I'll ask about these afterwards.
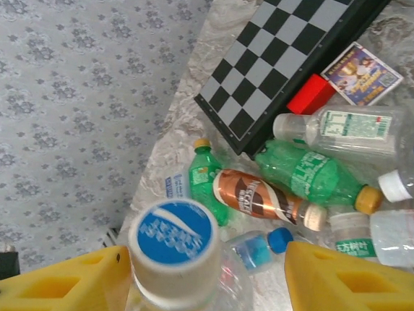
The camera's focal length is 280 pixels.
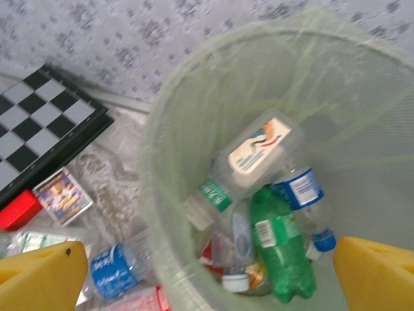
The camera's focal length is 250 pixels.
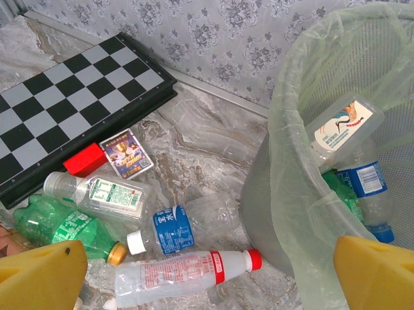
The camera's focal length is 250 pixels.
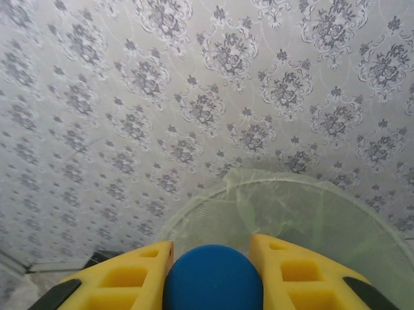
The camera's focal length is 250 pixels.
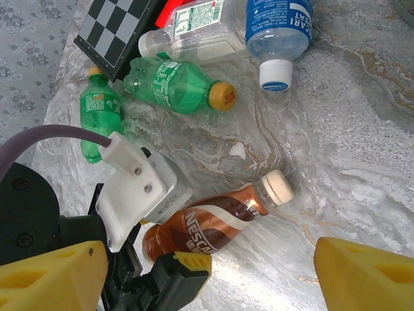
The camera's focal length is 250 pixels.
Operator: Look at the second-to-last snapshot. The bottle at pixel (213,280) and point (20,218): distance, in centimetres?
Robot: 72.1
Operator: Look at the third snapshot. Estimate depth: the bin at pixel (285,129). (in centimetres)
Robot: 17.4
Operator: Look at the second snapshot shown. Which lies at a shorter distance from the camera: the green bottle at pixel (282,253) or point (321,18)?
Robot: point (321,18)
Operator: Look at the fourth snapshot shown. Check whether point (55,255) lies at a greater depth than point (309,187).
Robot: Yep.
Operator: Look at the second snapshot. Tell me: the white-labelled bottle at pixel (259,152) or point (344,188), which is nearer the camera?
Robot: white-labelled bottle at pixel (259,152)
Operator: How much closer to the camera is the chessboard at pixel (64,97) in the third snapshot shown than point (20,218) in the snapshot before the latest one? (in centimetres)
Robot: 16.3
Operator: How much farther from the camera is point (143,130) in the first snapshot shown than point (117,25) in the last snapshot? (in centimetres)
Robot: 34.1
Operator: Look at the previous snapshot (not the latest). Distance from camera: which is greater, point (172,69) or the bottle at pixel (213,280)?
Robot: point (172,69)
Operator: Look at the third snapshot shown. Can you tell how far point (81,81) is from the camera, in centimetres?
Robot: 46.9
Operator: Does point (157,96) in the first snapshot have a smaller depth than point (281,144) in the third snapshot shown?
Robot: Nope.
